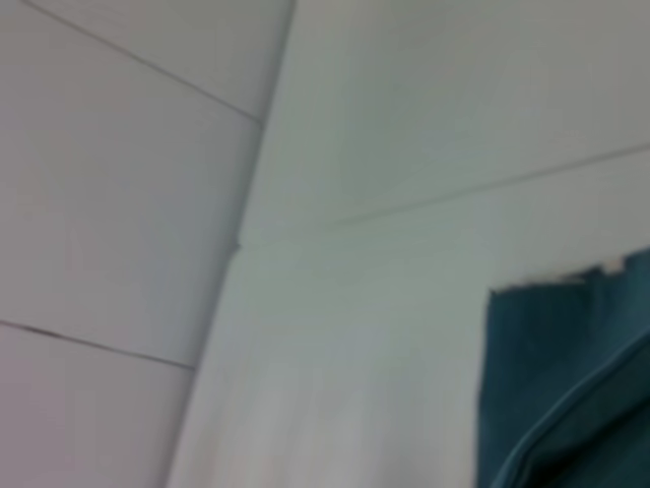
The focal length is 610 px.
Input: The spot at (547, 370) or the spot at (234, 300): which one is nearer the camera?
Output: spot at (547, 370)
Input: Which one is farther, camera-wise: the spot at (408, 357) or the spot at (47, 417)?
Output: spot at (47, 417)
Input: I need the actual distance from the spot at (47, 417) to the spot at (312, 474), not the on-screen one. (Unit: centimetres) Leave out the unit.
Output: 38.6
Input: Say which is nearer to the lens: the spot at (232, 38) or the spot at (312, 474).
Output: spot at (312, 474)
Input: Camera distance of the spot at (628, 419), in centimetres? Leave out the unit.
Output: 32.5
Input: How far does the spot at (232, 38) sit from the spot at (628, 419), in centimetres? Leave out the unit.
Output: 79.0
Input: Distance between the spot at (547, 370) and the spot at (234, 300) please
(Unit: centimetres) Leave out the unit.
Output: 49.0
